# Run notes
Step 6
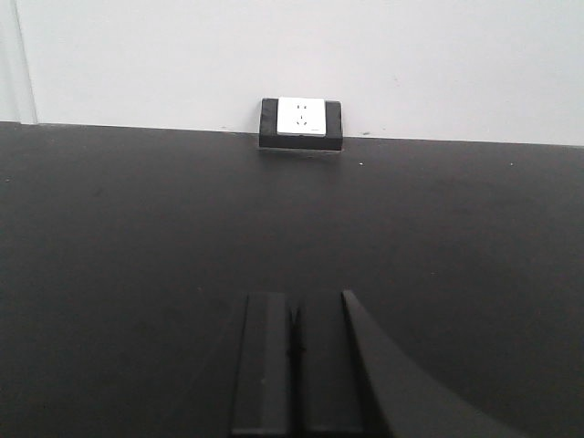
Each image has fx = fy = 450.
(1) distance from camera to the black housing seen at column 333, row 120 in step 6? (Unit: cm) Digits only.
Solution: 79.1
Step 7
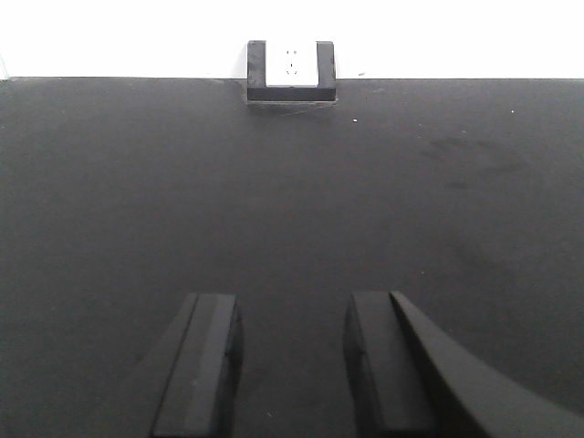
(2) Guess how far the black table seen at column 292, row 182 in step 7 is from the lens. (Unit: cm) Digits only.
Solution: 56.4
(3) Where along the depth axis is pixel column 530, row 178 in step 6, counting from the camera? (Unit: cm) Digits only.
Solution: 69.7
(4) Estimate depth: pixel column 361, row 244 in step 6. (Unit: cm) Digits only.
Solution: 49.1
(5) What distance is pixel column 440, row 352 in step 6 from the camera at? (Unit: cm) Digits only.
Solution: 34.6
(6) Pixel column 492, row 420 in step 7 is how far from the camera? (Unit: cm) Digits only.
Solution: 6.5
